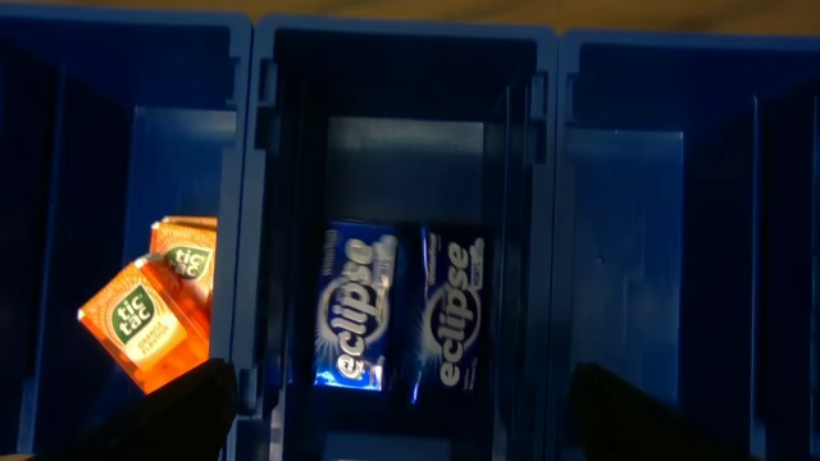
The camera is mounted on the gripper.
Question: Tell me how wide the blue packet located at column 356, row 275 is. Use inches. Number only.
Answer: 1.3

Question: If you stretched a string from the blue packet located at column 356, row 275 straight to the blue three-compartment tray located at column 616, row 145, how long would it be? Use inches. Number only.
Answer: 5.8

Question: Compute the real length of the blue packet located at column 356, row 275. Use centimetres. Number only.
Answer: 7.3

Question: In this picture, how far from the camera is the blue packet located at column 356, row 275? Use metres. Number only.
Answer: 0.188

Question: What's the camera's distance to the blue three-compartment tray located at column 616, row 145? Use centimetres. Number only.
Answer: 21.5

